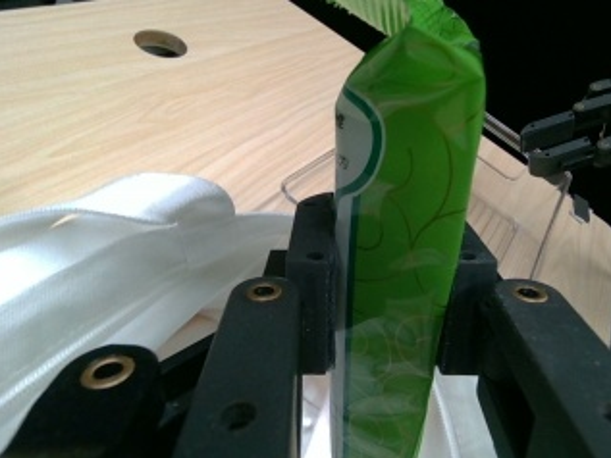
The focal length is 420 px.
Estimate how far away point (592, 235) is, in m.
0.485
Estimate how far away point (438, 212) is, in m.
0.073
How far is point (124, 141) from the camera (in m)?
0.314
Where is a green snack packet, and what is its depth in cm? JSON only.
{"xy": [411, 97], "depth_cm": 6.5}
